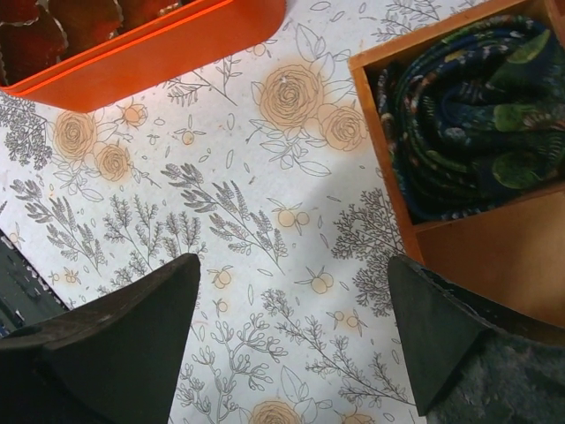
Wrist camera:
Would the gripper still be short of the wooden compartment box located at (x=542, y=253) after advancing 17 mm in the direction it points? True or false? True.
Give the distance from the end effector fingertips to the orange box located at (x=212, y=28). About 150 mm.
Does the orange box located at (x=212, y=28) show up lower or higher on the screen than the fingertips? Higher.
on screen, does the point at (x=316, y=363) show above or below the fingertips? Below.
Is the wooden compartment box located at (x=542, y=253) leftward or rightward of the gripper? Right.
